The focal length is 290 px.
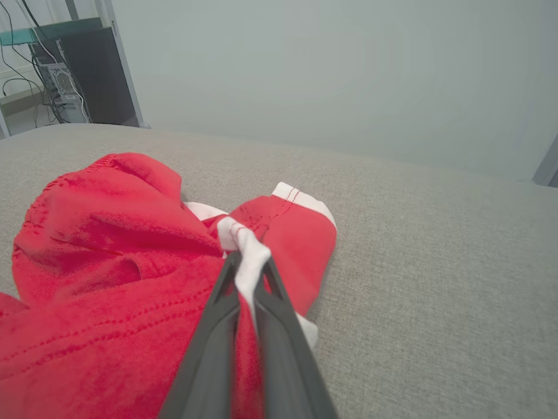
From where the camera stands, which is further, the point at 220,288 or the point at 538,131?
the point at 538,131

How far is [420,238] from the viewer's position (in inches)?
8.79

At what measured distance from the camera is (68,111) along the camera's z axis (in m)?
1.390

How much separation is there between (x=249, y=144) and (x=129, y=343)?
0.339 metres

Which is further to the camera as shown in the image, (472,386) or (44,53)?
(44,53)

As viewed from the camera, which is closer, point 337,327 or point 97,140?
point 337,327

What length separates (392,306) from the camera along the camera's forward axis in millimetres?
171

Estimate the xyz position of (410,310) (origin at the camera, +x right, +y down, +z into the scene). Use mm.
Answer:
(75, 58, 169)

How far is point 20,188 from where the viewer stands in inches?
11.27

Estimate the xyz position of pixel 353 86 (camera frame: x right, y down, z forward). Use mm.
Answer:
(146, -245, 613)

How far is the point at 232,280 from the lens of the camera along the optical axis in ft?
0.280

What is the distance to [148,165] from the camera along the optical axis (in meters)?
0.216

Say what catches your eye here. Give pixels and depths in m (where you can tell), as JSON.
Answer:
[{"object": "white band", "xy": [247, 255]}, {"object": "computer tower", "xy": [65, 87], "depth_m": 1.306}]

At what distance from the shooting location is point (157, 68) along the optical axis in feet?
2.484

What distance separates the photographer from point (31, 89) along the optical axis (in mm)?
2098

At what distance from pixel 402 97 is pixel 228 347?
0.632 meters

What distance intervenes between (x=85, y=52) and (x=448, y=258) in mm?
1725

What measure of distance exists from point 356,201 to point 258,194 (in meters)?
0.087
